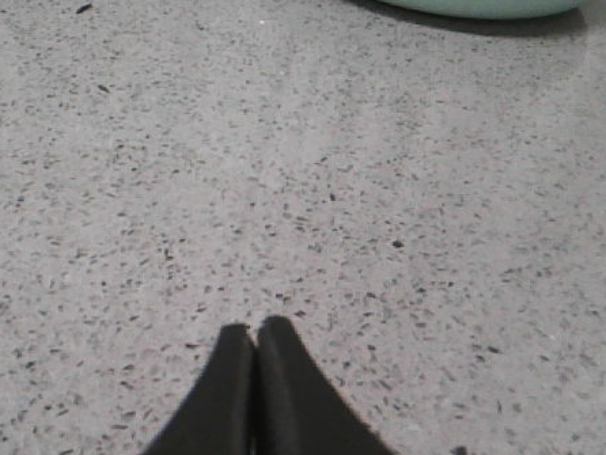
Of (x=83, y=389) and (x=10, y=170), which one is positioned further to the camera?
(x=10, y=170)

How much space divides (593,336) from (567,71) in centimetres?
16.8

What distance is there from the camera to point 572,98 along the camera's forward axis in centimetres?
29.4

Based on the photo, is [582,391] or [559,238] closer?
[582,391]

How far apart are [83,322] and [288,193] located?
80 millimetres

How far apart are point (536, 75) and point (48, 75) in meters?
0.212

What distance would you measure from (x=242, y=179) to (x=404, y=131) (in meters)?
0.072

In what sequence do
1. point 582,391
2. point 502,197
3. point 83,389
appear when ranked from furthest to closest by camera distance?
point 502,197
point 582,391
point 83,389

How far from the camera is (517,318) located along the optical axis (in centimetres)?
18.8

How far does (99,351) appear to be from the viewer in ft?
0.521

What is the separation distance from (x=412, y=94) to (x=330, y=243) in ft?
0.347

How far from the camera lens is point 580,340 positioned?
0.610 ft

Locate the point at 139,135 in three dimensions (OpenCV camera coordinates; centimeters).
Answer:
(-5.7, -3.2, 22.9)

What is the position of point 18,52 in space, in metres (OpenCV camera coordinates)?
(-0.115, -0.071, 0.260)

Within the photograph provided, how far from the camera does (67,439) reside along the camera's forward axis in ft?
0.463

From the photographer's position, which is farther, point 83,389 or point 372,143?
point 372,143

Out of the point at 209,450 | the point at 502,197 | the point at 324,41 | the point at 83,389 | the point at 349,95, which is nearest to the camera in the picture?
the point at 209,450

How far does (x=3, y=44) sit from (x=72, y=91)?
4.8 centimetres

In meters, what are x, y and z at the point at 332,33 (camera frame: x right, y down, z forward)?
(0.014, -0.093, 0.314)

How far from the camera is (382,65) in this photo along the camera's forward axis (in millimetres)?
295

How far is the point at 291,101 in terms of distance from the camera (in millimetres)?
261

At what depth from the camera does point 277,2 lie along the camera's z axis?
1.099 feet

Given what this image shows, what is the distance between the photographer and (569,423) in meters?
0.165
